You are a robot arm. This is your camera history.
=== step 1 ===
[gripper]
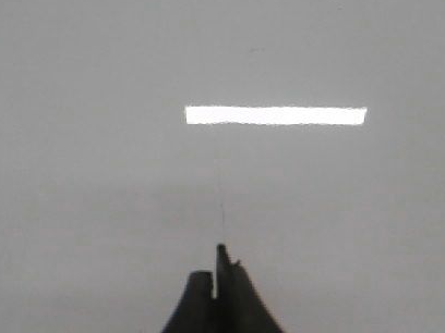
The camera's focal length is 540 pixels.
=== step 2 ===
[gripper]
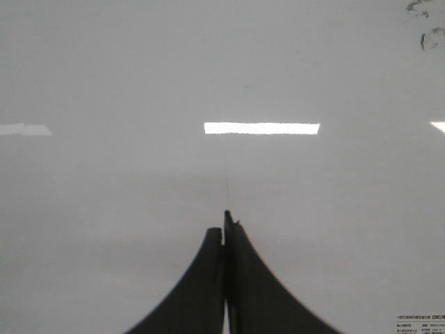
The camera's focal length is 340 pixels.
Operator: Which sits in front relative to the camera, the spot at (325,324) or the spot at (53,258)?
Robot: the spot at (325,324)
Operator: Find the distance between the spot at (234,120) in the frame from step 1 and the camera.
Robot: 30.7cm
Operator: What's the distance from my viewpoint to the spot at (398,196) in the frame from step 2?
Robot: 29.7cm
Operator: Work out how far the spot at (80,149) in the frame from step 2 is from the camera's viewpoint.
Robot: 32.3cm
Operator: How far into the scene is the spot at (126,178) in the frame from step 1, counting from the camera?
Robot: 31.4cm
